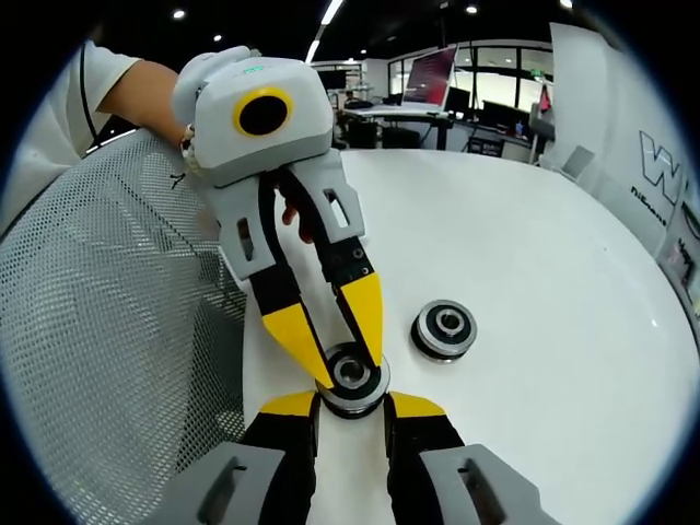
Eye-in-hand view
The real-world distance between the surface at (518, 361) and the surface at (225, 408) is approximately 21.3cm.
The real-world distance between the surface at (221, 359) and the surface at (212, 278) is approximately 8.1cm.
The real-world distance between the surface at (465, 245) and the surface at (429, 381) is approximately 16.0cm.
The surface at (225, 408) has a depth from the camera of 12.3cm.
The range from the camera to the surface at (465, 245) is 23.0cm.
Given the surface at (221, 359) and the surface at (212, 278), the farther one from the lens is the surface at (212, 278).
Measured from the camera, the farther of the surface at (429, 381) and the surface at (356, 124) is the surface at (356, 124).
